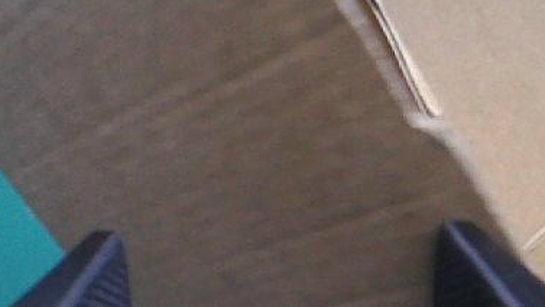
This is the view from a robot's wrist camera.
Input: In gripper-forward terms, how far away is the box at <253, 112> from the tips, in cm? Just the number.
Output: 1.2
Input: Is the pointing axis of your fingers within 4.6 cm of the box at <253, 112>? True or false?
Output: true
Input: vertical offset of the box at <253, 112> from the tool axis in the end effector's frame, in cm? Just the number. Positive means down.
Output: -2.5
